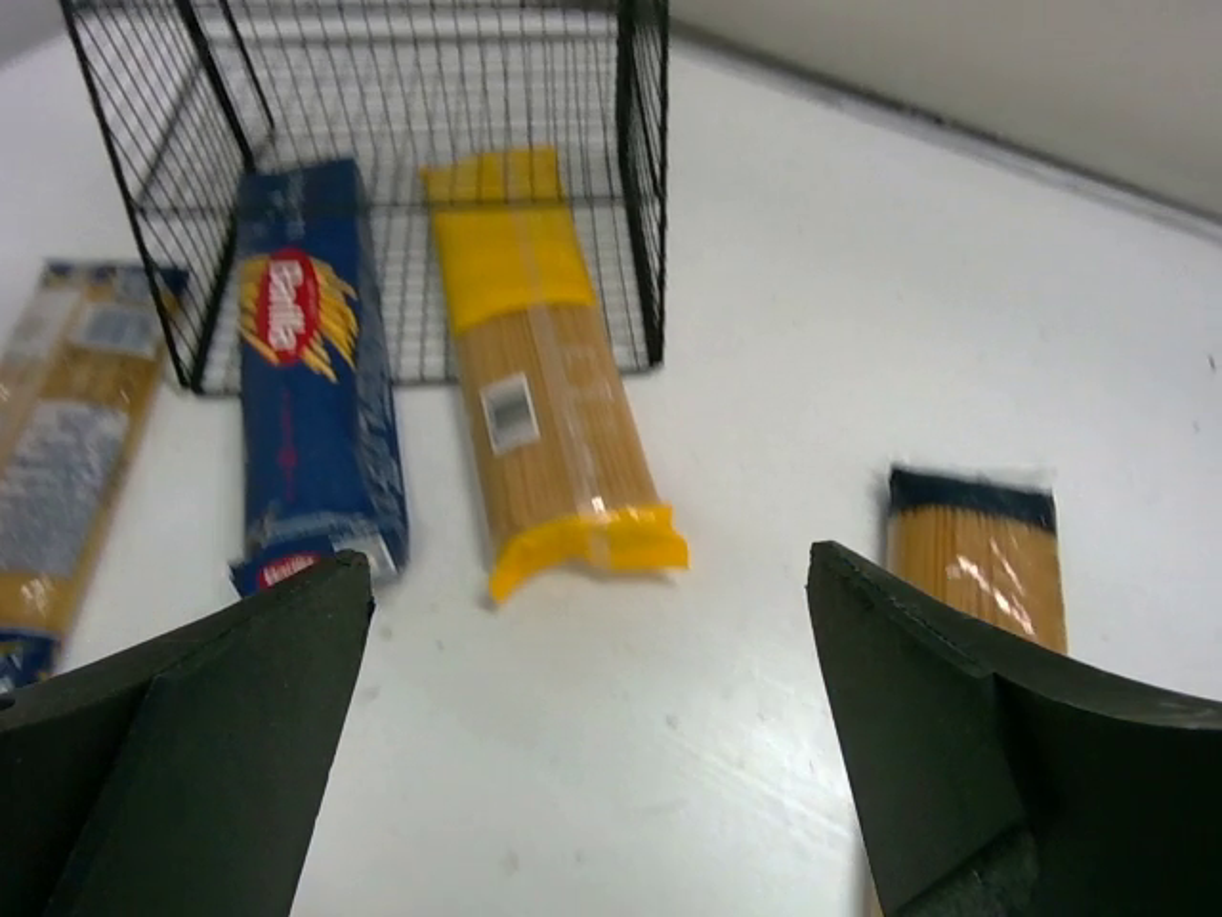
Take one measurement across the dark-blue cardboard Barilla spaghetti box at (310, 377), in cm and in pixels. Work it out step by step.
Real size ≈ 6.7 cm
Edge pixels: (241, 377), (388, 377)
Apparent size = 388 − 241 = 147 px
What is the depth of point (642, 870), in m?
0.283
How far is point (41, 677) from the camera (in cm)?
30.7
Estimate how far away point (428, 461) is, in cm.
37.9
